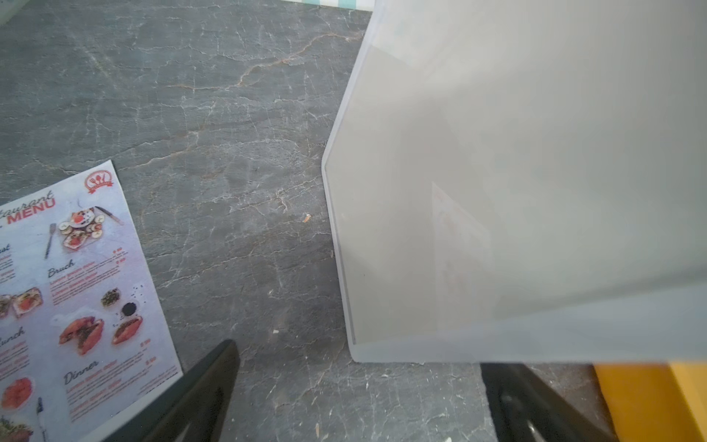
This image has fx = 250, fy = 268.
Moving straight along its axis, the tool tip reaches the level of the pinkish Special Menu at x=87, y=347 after 53 millimeters.
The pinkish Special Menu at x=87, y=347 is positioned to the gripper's left.
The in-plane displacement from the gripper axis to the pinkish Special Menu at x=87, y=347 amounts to 189 millimeters to the left and 68 millimeters down.
